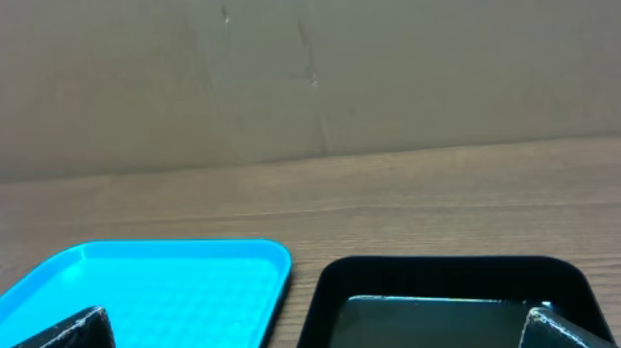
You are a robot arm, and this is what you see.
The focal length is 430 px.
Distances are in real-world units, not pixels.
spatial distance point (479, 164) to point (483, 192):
3 in
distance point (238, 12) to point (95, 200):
14 in
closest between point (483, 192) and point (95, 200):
point (483, 192)
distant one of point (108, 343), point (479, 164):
point (479, 164)
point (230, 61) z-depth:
24 in
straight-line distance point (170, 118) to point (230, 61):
6 in
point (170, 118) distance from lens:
27 in
